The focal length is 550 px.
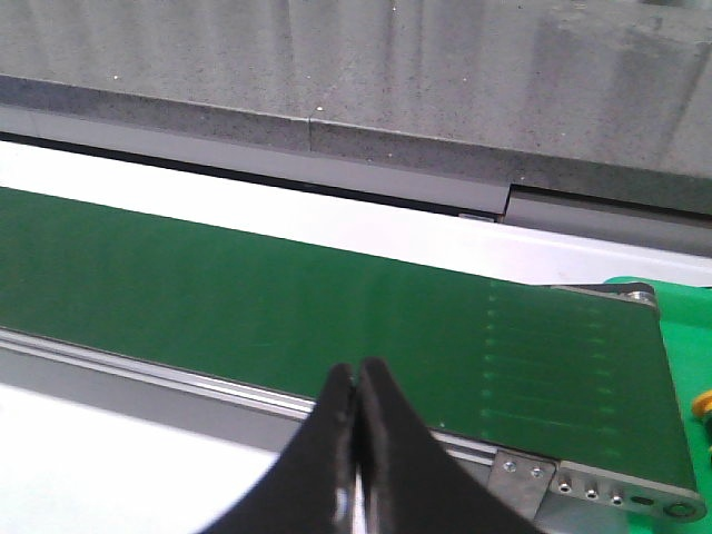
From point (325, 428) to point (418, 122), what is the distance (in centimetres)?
53.3

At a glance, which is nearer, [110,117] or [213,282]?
[213,282]

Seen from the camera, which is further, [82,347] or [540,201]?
[540,201]

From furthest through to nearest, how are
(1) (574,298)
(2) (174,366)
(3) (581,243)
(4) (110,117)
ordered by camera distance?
(4) (110,117) > (3) (581,243) > (1) (574,298) > (2) (174,366)

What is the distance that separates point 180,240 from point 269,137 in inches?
7.69

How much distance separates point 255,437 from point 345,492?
35.4 centimetres

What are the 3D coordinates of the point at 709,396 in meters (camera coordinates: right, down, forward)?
(0.257, 0.103, 0.398)

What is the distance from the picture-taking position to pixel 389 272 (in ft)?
1.423

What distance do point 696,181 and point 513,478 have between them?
1.167 feet

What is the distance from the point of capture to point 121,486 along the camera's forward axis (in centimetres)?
36.8

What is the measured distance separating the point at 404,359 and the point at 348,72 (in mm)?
437

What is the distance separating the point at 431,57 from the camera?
739mm

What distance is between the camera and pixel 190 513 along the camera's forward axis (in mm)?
356

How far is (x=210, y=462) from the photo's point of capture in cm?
38.4

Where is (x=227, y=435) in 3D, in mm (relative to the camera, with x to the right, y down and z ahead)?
(-91, 132, 401)

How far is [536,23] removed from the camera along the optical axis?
0.866 m

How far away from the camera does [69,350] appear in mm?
372

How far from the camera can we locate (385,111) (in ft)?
1.974

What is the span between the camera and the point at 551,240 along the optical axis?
1.935 ft

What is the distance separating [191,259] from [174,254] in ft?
0.054

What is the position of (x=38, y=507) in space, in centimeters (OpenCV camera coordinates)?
(-20.1, 16.3, 35.4)

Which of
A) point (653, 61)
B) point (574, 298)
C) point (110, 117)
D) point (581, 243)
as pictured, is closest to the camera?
point (574, 298)

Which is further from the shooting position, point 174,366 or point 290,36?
point 290,36
